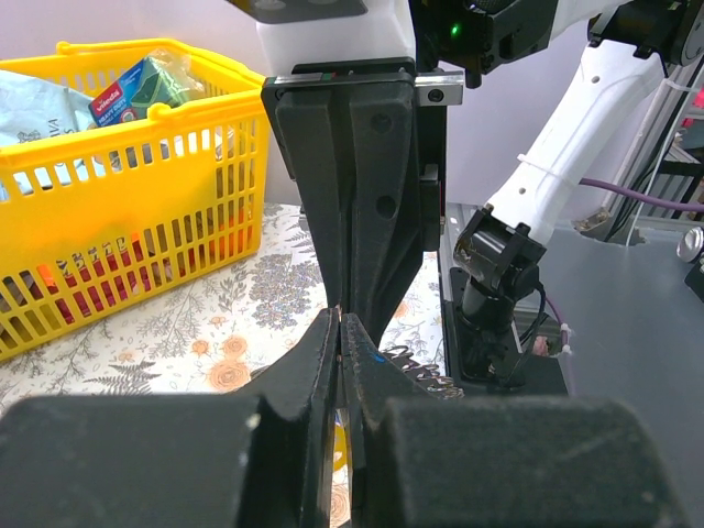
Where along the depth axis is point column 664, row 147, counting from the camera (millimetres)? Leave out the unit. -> 632
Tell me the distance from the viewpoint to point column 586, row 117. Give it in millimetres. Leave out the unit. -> 404
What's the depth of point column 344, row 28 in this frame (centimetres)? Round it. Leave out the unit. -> 16
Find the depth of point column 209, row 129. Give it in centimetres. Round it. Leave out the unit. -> 46
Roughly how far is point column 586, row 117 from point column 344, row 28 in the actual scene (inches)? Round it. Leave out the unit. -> 14
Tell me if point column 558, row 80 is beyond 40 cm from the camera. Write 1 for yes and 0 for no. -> 1
